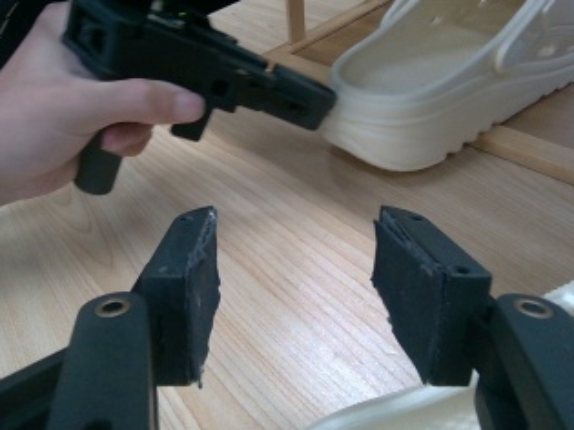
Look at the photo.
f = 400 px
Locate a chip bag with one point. I can't spot any chip bag.
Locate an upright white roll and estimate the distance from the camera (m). I don't see the upright white roll anywhere in the frame.
